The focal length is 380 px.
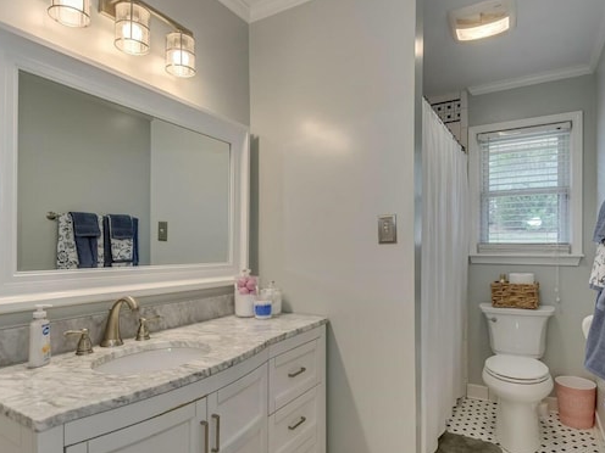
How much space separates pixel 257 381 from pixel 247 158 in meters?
1.16

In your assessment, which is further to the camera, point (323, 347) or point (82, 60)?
point (323, 347)

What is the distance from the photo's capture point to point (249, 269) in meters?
2.02

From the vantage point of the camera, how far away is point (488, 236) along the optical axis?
297cm

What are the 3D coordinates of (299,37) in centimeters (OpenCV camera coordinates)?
(-1, -98, 201)

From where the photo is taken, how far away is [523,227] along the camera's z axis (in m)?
2.85

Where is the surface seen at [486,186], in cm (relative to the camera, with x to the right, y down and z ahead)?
(147, -31, 300)

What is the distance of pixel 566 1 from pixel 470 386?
2.62 meters

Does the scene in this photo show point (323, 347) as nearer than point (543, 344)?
Yes

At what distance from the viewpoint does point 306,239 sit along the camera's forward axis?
193 cm

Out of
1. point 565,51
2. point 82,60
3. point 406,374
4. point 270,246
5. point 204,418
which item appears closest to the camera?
point 204,418

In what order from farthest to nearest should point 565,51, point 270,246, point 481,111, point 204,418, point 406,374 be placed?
point 481,111
point 565,51
point 270,246
point 406,374
point 204,418

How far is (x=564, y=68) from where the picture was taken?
8.81ft

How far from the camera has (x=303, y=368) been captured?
163 centimetres

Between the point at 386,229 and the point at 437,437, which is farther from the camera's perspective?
the point at 437,437

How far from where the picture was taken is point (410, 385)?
64.5 inches

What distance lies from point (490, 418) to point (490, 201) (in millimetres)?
1600

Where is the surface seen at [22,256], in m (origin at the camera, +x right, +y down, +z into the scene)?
(-0.87, 0.09, 1.21)

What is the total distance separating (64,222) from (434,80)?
105 inches

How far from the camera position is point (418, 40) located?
1.73 m

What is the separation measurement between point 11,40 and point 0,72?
0.10 metres

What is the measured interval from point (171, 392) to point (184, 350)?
1.50 feet

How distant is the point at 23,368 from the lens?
1108 mm
